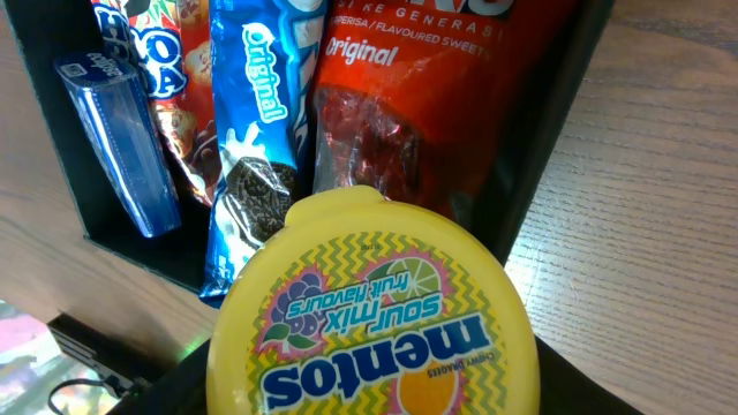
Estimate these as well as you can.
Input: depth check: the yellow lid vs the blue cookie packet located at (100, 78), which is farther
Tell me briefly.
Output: I think the blue cookie packet.
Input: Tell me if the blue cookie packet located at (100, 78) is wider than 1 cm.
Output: Yes.
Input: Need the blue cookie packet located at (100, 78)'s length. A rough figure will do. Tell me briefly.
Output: Looks like 8 cm.
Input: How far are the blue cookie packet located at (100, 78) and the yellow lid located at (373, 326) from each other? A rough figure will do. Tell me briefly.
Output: That's roughly 14 cm.
